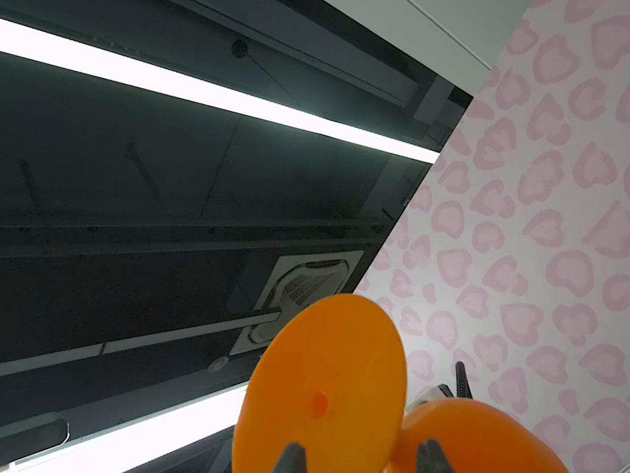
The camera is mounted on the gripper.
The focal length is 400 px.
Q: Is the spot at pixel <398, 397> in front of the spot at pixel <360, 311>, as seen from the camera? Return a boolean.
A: true
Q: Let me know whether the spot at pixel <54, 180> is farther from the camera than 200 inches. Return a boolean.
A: false
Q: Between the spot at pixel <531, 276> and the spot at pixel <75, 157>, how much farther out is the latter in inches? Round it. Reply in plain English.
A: That's about 68 inches.
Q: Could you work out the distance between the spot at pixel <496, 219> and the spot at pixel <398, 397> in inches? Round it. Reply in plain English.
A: That's roughly 26 inches.
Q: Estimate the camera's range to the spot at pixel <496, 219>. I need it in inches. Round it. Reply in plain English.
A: The spot at pixel <496, 219> sits about 27 inches away.
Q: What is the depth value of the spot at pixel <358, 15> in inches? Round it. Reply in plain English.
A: The depth is 72 inches.
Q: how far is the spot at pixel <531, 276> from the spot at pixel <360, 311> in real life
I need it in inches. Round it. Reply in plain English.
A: Close to 25 inches.
